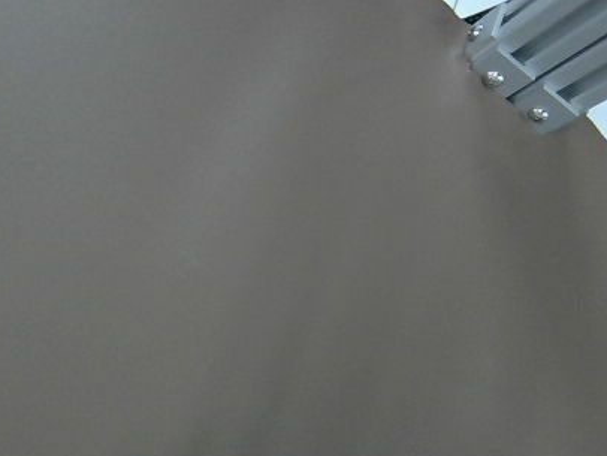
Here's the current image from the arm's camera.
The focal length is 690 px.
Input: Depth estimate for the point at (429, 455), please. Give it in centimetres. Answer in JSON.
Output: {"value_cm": 28.9}
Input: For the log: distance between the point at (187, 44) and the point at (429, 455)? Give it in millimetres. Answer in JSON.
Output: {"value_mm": 202}
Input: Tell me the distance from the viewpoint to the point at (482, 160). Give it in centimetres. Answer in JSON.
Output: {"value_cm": 35.7}
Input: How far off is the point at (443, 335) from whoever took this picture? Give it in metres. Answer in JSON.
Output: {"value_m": 0.312}
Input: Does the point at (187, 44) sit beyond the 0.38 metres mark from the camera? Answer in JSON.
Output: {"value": false}
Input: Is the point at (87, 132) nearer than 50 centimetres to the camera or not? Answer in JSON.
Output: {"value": true}
